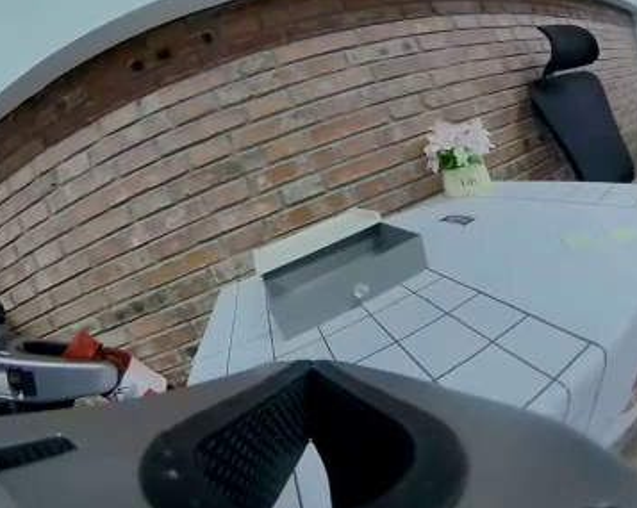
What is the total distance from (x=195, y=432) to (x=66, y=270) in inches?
33.31

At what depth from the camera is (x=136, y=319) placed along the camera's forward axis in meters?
0.65

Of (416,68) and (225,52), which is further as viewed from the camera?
(416,68)

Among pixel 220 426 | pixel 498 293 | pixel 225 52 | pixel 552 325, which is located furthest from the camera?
pixel 225 52

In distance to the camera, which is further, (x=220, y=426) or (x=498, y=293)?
(x=498, y=293)

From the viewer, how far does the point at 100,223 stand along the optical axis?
0.58 meters

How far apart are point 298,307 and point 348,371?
255 mm

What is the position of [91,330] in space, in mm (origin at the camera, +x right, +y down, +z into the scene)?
(-654, 235, 631)

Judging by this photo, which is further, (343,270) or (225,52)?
(225,52)

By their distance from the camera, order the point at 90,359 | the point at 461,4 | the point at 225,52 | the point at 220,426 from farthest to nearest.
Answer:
1. the point at 461,4
2. the point at 225,52
3. the point at 90,359
4. the point at 220,426

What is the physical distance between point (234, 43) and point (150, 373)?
2.388 ft

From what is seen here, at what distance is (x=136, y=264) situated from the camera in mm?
623

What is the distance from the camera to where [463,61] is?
68.0 cm

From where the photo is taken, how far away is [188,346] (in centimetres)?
70.1

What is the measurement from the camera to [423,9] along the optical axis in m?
0.62

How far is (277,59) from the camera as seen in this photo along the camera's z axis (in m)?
0.58

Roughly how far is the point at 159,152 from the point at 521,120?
1162 mm

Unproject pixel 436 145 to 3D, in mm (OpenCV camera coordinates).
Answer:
(281, -255, 583)

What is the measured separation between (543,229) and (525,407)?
1.039ft

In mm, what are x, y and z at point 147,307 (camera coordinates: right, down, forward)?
(-463, 152, 652)

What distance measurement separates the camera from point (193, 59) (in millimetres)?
538

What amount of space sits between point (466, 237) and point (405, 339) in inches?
10.08

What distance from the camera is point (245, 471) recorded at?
0.07 meters
